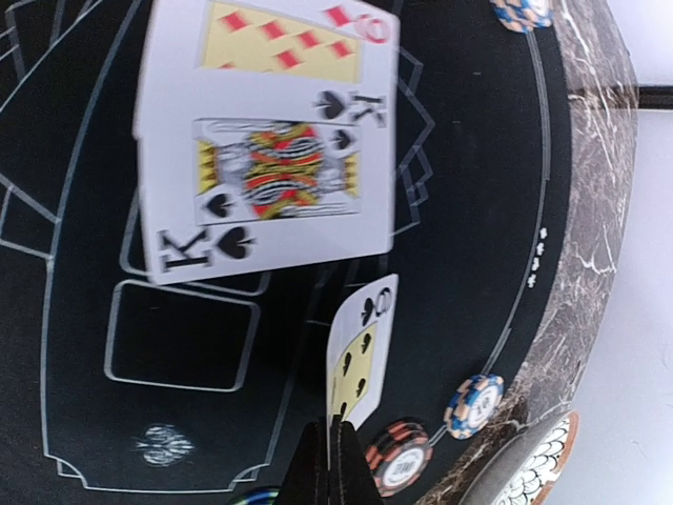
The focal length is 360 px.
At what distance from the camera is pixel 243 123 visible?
0.10 m

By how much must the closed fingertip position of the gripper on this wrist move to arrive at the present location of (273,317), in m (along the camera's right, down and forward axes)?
(-0.018, -0.030, 0.026)

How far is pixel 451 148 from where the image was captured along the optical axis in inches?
5.87

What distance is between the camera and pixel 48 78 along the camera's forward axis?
69mm

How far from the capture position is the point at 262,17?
0.316ft

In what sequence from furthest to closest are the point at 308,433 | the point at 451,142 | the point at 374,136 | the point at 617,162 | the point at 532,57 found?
the point at 617,162, the point at 532,57, the point at 451,142, the point at 374,136, the point at 308,433

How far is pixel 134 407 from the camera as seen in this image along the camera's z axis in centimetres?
9.8

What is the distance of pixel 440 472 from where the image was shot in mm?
203

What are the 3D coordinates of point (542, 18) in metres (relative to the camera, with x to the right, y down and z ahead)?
(0.118, -0.129, 0.144)

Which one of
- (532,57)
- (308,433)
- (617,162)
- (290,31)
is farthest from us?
(617,162)

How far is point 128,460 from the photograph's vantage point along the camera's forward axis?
9.9 cm

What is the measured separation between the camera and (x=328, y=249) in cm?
12.5

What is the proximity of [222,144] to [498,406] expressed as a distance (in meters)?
0.25

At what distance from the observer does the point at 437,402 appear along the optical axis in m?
0.18

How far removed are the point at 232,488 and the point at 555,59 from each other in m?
0.32

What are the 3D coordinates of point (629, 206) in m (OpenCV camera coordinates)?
(0.394, -0.061, 0.353)

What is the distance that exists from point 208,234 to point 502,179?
0.493ft

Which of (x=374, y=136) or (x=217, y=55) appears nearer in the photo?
(x=217, y=55)

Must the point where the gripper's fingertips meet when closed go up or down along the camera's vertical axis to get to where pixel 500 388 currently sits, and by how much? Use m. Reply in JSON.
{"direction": "down", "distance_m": 0.030}

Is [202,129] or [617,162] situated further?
[617,162]

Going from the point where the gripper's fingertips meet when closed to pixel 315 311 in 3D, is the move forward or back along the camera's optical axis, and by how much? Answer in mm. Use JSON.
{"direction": "forward", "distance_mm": 34}

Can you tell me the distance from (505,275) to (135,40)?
0.21 metres

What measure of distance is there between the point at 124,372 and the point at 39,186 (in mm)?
61

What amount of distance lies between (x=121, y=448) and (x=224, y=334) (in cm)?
5.7

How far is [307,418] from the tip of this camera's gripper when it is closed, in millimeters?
45

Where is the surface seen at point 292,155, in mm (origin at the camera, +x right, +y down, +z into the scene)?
(-11, -31, 112)

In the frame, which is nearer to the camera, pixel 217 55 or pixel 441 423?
pixel 217 55
